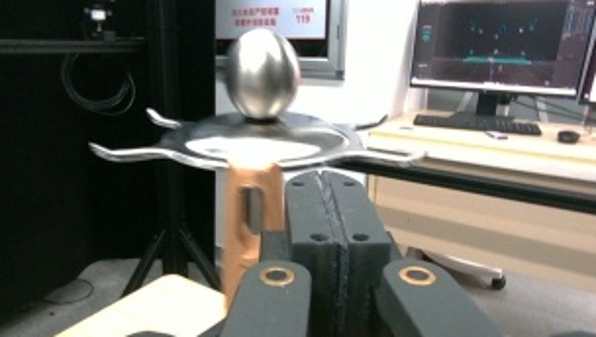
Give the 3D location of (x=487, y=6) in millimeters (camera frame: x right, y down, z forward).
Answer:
(697, -597, 1607)

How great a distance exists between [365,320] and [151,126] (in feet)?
5.683

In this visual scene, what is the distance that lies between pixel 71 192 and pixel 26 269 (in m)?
0.307

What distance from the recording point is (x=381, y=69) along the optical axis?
1.617 metres

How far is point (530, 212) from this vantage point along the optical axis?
1339 millimetres

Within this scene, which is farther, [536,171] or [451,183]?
[536,171]

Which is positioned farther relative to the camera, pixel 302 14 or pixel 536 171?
pixel 302 14

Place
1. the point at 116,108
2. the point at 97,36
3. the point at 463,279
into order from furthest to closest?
the point at 463,279 → the point at 116,108 → the point at 97,36

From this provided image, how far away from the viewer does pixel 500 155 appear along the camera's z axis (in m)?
1.273

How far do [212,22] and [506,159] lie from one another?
1067 mm

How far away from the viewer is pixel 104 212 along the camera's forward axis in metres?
1.698

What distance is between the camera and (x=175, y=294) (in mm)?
750

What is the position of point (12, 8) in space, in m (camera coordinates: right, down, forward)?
(-0.844, -0.473, 1.234)

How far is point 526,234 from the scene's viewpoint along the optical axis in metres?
1.360

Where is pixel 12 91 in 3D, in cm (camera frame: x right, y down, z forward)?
(-89.7, -24.3, 130.6)

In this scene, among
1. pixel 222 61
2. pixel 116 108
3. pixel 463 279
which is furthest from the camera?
pixel 463 279

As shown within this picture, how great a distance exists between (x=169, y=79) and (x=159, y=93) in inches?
2.44

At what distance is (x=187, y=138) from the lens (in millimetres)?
172

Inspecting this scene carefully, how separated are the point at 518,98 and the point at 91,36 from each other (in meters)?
1.731

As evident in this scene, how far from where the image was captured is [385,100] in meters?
1.673

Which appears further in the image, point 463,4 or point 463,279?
point 463,279

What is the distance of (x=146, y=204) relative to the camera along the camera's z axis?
1.787 meters
